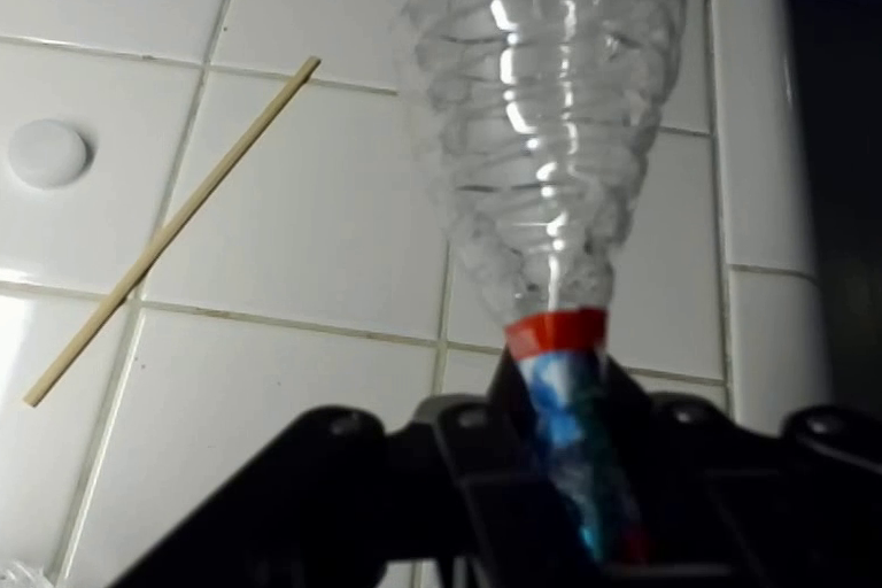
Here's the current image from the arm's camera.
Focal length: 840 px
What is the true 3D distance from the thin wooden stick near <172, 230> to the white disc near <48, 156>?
6.4 centimeters
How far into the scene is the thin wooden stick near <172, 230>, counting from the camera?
I'd say 32.9 centimeters.
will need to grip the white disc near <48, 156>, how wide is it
About 3.2 centimeters across.
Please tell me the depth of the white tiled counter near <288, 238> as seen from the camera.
Around 33.0 centimeters.
